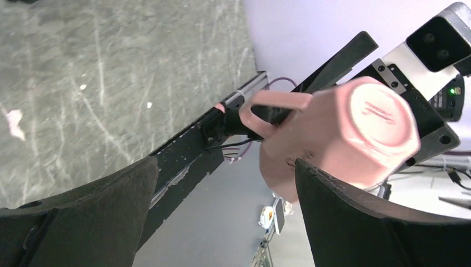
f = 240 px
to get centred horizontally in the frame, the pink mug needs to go left.
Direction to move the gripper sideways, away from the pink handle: left.
